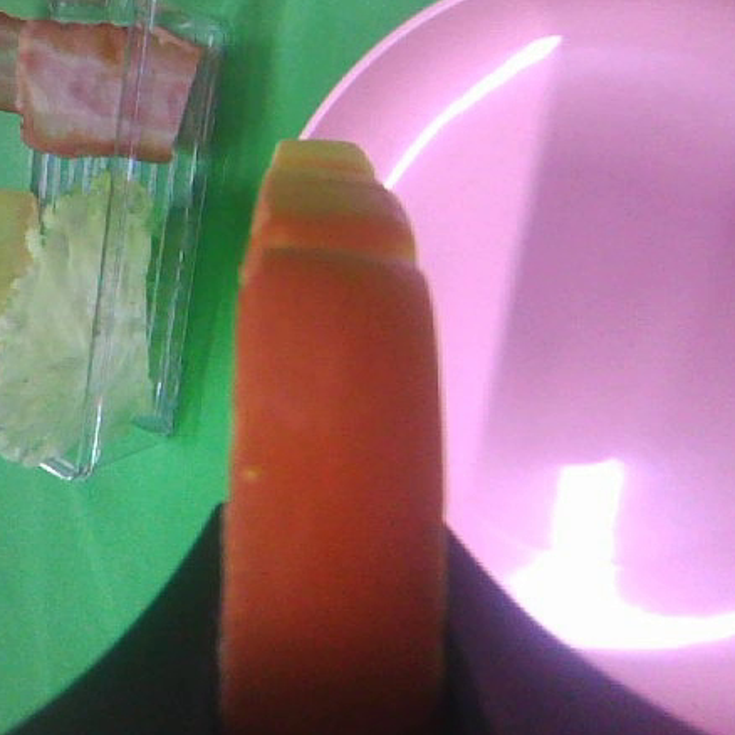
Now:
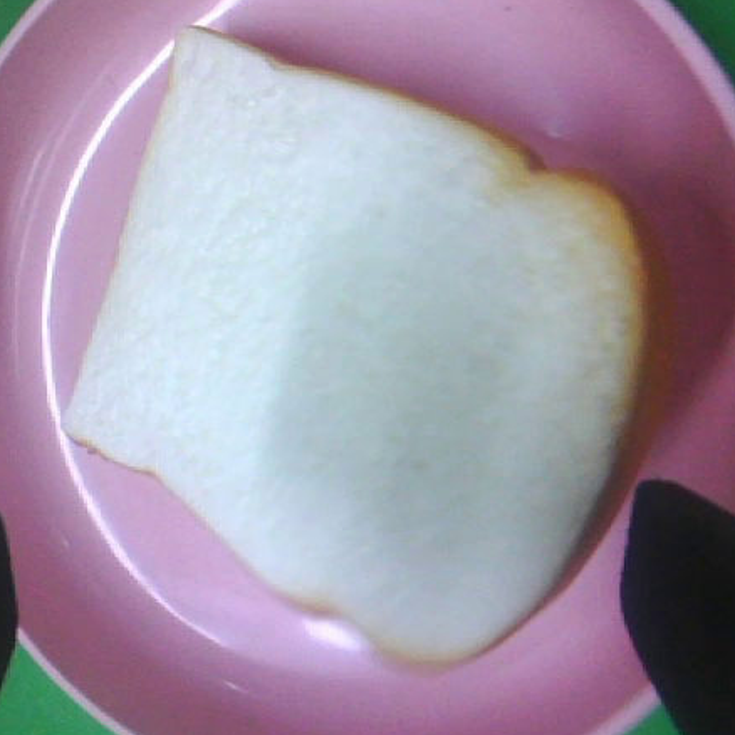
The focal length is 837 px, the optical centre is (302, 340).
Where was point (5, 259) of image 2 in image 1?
hidden
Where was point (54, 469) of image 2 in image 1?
hidden
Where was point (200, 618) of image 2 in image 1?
hidden
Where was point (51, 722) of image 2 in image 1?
hidden
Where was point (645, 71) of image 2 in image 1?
out of view
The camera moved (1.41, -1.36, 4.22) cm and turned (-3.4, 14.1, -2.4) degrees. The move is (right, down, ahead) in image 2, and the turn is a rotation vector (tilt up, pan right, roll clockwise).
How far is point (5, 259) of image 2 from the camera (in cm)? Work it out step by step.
In image 1: hidden, so can't triangulate
Depth ≈ 22.8 cm
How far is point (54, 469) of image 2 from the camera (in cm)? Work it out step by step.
In image 1: hidden, so can't triangulate
Depth ≈ 23.6 cm
